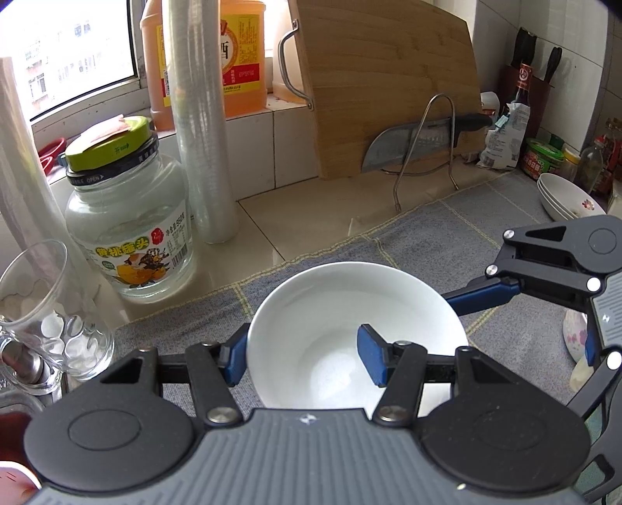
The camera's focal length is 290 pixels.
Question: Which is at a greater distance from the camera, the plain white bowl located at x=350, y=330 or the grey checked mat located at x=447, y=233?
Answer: The grey checked mat.

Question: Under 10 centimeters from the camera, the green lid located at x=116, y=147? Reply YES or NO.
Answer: NO.

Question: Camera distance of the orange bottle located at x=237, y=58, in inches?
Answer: Approx. 9.4 inches.

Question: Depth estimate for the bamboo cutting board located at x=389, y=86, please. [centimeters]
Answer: Approx. 27.9 centimeters.

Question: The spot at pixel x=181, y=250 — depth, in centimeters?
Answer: Approx. 22.9 centimeters.

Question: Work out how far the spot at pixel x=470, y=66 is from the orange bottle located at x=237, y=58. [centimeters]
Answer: Approx. 37.6 centimeters.

